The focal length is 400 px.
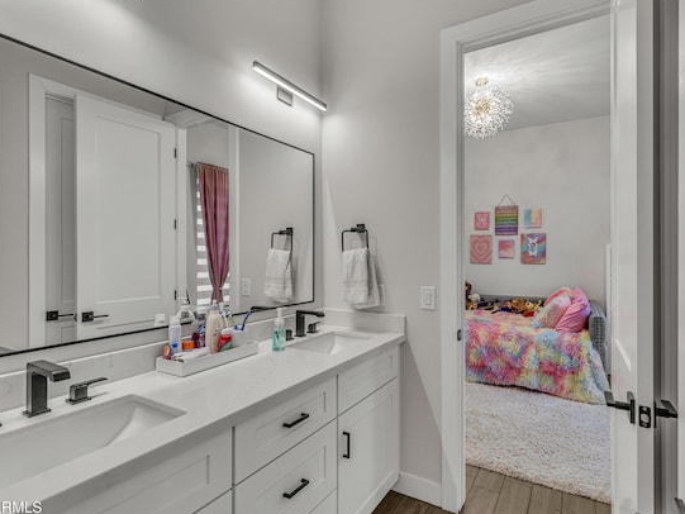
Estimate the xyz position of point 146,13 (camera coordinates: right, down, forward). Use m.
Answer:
(-0.72, -0.90, 1.50)

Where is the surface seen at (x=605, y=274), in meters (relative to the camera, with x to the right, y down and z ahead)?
(2.99, 0.19, 4.39)

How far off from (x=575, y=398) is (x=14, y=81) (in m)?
3.90

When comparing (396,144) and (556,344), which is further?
(556,344)

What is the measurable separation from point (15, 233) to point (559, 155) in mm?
5153

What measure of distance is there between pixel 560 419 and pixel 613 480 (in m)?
1.63

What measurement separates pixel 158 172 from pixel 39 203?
41 centimetres

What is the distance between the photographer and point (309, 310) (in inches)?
86.6

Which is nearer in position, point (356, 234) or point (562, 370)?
point (356, 234)

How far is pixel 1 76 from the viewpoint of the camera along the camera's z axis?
1.16m

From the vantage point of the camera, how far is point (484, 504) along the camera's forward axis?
1.99 meters

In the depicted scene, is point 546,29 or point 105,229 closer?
point 105,229

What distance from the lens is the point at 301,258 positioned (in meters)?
2.30

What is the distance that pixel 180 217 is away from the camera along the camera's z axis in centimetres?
163

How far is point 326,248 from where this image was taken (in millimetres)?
2420

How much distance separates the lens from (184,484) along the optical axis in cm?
95

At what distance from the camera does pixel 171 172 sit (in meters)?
1.60

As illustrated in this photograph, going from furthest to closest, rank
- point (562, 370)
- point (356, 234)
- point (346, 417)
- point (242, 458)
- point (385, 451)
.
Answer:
point (562, 370)
point (356, 234)
point (385, 451)
point (346, 417)
point (242, 458)

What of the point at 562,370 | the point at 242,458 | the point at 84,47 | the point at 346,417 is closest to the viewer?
the point at 242,458

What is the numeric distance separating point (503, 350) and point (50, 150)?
3462mm

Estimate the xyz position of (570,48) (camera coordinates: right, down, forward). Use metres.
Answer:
(1.74, -1.58, 2.97)

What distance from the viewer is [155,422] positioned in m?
1.17

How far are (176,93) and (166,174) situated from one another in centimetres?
34
